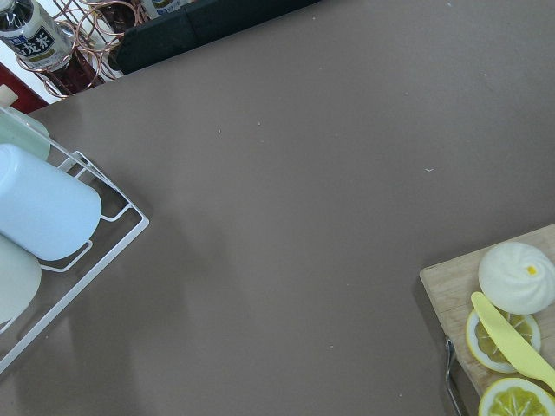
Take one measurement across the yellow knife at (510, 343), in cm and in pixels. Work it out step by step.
True size ≈ 2.0 cm
Edges: (502, 352), (520, 335)
Apparent size = sqrt((520 - 502)^2 + (352 - 335)^2) = 25 px
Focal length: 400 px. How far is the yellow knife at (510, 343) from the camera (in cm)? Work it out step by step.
Depth = focal length * true size / apparent size = 400 * 2.0 / 25 = 32.0 cm
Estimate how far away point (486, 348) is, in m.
0.327
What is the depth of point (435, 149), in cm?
41.7
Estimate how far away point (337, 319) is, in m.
0.374
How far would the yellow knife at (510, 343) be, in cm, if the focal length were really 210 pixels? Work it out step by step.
Depth = focal length * true size / apparent size = 210 * 2.0 / 25 = 16.8 cm
